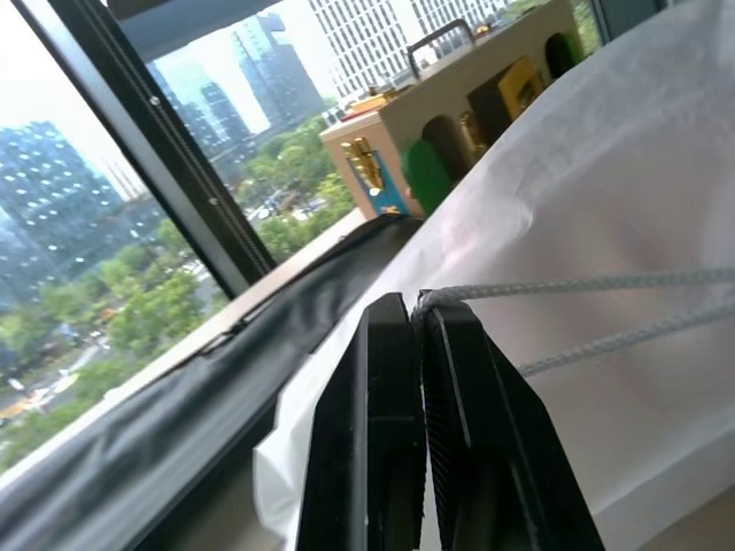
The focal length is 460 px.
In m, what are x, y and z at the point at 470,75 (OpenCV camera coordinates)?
(0.093, -0.188, 0.418)

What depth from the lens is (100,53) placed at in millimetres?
748

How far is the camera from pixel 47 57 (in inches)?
30.65

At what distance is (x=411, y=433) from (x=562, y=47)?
1.706ft

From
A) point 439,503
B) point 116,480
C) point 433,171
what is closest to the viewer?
point 439,503

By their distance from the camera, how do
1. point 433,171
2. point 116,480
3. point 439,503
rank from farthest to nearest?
point 433,171 → point 116,480 → point 439,503

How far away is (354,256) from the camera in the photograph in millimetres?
396

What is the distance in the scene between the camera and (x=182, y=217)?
0.904m

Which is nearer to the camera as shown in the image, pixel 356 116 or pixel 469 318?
pixel 469 318

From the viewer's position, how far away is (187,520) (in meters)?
0.249

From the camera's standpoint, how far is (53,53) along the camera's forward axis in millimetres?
743

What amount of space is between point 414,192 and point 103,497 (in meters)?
0.307

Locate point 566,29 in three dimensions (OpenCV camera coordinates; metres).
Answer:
(0.208, -0.264, 0.476)

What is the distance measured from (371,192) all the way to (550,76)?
22.2 cm

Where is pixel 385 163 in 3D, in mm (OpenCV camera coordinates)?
(14, -105, 414)

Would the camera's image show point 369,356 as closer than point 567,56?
Yes

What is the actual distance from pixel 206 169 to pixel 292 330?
64.1 centimetres

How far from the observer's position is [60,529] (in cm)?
26.4

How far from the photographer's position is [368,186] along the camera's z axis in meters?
0.467

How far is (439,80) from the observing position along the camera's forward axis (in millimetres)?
402

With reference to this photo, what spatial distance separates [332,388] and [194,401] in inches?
10.92

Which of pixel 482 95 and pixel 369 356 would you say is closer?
pixel 369 356

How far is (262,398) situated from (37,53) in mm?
836
